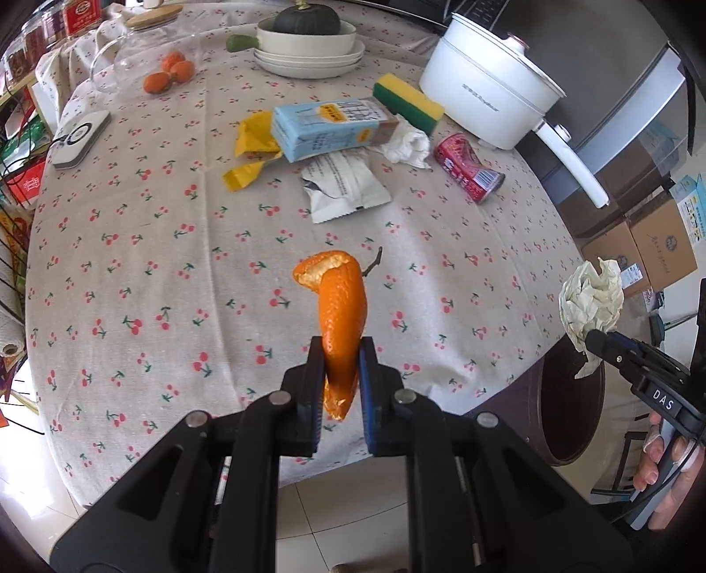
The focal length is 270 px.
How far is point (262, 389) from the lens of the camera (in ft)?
0.55

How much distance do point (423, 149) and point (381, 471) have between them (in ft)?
1.81

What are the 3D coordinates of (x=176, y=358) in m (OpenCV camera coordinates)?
(-0.116, 0.057, 0.159)

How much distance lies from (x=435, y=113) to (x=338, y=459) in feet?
1.13

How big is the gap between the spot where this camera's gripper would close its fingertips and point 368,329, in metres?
0.08

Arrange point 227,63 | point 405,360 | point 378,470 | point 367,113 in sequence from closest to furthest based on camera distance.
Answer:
point 405,360, point 367,113, point 227,63, point 378,470

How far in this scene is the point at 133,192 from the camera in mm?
193

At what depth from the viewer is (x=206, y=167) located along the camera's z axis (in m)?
0.22

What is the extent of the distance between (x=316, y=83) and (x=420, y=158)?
0.654 ft

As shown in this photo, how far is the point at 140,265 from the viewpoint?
0.573ft

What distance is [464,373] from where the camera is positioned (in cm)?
19.3

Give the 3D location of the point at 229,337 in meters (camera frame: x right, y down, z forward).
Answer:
(-0.079, 0.042, 0.177)

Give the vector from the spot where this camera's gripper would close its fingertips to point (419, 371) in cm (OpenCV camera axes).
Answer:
(6.1, 3.8, 6.6)

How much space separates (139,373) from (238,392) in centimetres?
7.8

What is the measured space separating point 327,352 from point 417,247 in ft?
0.52

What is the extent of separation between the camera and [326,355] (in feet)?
0.35

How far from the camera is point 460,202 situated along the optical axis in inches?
11.08

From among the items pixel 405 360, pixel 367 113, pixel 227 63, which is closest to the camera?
pixel 405 360

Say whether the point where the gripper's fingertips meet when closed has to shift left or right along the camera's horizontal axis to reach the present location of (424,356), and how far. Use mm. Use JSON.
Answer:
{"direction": "right", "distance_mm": 67}

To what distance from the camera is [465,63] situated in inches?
10.70

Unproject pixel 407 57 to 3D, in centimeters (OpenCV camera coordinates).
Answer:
(13.9, -46.7, 42.3)

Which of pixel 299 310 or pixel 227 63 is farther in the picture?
pixel 227 63

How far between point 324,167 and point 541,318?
286 millimetres

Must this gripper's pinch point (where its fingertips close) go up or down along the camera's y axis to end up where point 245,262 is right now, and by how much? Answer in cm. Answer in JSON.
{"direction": "up", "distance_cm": 4.6}

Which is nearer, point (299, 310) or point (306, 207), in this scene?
point (299, 310)

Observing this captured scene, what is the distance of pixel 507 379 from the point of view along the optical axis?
0.664 ft
